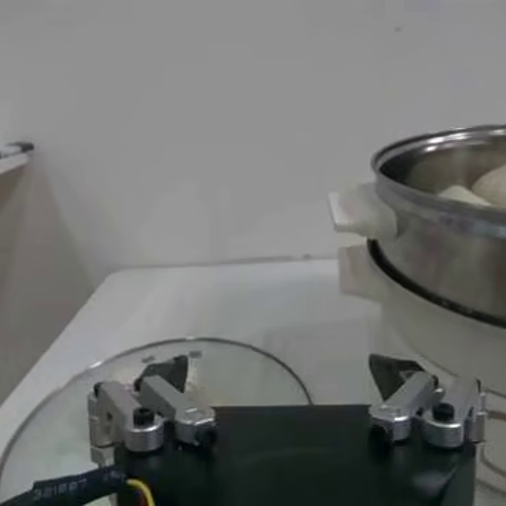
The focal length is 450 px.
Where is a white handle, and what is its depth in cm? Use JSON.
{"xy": [363, 216], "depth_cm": 32.9}
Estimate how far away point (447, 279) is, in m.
0.288
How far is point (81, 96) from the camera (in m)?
0.659
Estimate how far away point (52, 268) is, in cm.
77.0
